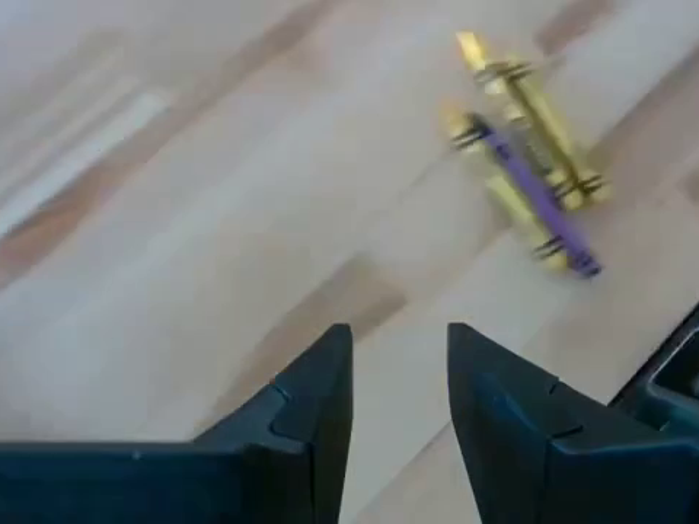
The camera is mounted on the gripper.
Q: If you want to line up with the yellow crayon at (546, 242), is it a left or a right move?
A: Right, that's it.
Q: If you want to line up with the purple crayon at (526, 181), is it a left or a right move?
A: Right, that's it.
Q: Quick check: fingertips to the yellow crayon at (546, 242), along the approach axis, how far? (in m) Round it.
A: The yellow crayon at (546, 242): 0.11m.
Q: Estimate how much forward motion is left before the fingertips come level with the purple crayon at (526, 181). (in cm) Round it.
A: Around 12cm to go.
